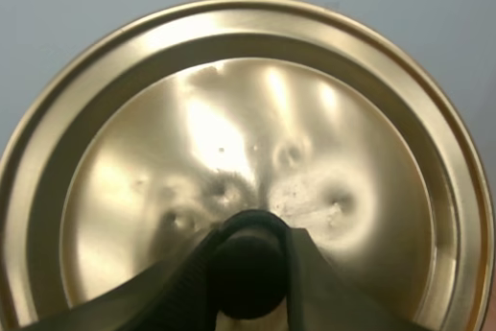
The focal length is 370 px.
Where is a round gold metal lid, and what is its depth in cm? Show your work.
Position in the image: (214, 108)
Edges: (4, 155), (486, 186)
Apparent span = sqrt((486 - 4)^2 + (186 - 155)^2) = 483 px
Physical span ≈ 16.6 cm
Distance from the camera = focal length * physical span / apparent span = 370 * 16.6 / 483 = 12.7 cm
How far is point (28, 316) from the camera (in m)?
0.13
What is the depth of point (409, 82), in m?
0.13
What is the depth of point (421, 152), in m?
0.14
